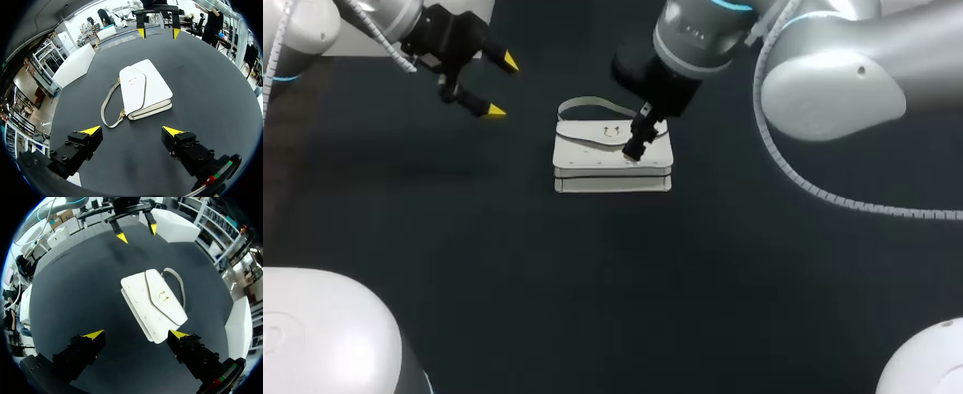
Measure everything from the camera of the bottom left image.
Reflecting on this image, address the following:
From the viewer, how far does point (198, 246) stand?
0.470m

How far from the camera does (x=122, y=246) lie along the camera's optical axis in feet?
1.202

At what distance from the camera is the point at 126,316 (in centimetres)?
26.2

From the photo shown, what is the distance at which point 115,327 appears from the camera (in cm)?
24.8

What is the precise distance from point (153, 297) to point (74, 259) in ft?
1.399

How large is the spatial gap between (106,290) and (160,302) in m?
0.181

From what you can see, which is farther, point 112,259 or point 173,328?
point 112,259

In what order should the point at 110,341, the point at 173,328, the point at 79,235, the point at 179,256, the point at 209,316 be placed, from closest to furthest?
the point at 173,328, the point at 110,341, the point at 209,316, the point at 179,256, the point at 79,235

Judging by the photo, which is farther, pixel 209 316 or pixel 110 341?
pixel 209 316

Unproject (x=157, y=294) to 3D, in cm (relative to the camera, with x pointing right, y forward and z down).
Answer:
(5.9, 23.2, -1.1)

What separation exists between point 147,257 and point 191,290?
0.772 ft

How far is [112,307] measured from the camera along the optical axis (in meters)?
0.267

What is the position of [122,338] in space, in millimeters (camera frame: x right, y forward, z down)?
(-40, 239, 116)

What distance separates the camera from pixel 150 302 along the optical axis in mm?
224

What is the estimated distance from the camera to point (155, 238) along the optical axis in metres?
0.417

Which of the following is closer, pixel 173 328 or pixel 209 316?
pixel 173 328

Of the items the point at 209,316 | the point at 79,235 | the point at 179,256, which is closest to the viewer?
the point at 209,316

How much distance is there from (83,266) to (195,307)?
0.505 meters

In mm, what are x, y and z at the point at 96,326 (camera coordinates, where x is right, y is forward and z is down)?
(-121, 242, 86)

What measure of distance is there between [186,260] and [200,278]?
0.116m

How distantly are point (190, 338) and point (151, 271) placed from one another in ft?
0.759

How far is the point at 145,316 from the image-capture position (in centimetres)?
21.1

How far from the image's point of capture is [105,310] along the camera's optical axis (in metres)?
0.263
